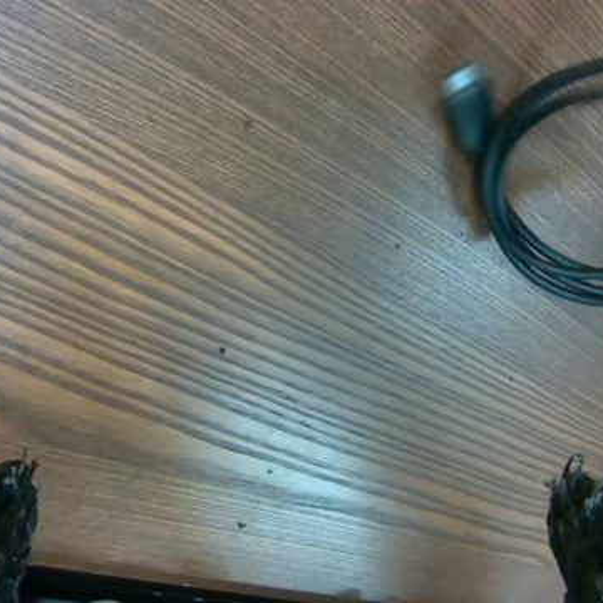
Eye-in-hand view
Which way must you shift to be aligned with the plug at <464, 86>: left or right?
right
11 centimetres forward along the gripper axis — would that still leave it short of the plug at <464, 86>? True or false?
True.
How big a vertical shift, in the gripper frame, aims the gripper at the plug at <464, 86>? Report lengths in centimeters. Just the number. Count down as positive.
-5.3
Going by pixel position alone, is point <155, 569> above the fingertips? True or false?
False.
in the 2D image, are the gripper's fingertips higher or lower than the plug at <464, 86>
Lower.
